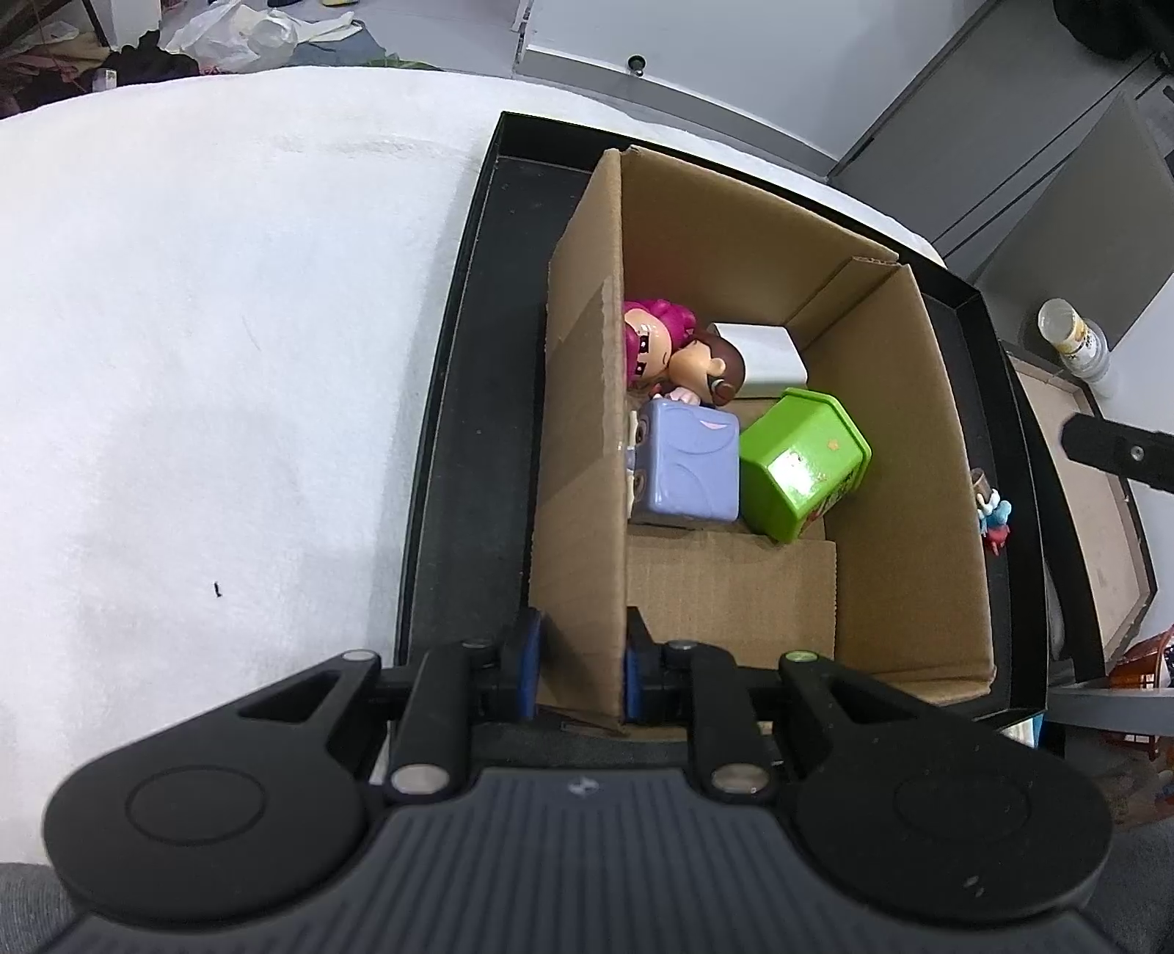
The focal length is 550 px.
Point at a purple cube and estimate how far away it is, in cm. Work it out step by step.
Pixel: (687, 445)
Opposite edges: (683, 526), (690, 405)
Size in the image = √((690 - 683)² + (526 - 405)²) = 121 px
Actual size ≈ 4.5 cm
Distance from the camera = focal length × actual size / size in the image = 550 × 4.5 / 121 = 20.5 cm
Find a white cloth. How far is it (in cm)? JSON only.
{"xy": [226, 279], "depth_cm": 21.1}
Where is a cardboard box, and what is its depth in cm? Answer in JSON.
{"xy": [658, 227], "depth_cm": 21.0}
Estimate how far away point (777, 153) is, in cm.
122.6
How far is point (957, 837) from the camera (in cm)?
4.1
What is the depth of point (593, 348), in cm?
15.5
